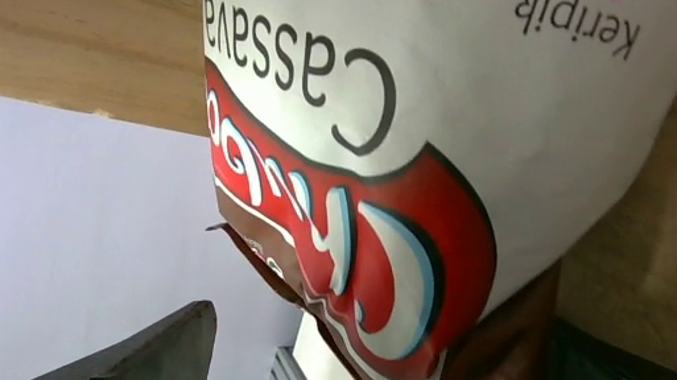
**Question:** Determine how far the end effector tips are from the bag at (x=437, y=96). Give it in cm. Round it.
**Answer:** 8 cm

